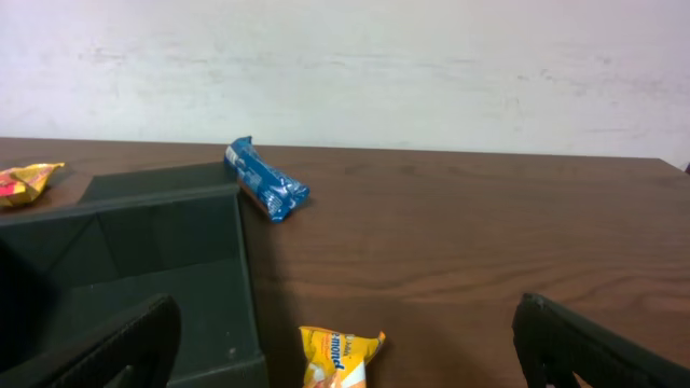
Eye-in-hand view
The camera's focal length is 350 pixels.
is the blue snack packet left of the jaws
Return a boolean. Answer: True
